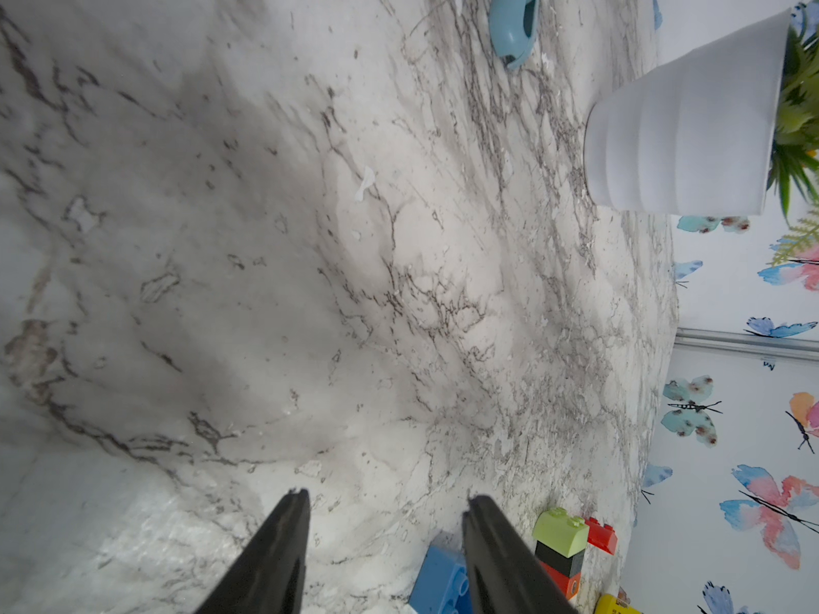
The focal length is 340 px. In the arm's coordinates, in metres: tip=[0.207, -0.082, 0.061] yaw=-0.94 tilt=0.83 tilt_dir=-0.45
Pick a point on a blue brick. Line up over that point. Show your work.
Blue brick: pixel (438, 595)
Where the gripper would land: (284, 438)
Offset right in the picture ≈ 0.080 m
Offset up in the picture ≈ -0.107 m
Picture right, in the arm's axes = (cos(yaw), sin(yaw)) = (cos(-0.94), sin(-0.94)) = (0.590, -0.808)
Picture up, in the arm's axes = (-sin(yaw), cos(yaw)) = (0.808, 0.590)
Move = offset right * picture right + offset up * picture up = 0.080 * (0.590, -0.808) + (-0.107) * (0.808, 0.590) = (-0.039, -0.128) m
Target = tip + move = (0.207, -0.082) + (-0.039, -0.128) = (0.168, -0.210) m
Length of the move = sqrt((-0.039)^2 + (-0.128)^2) = 0.134 m
Lined up before moving (within 0.02 m)? 0.134 >= 0.02, so no
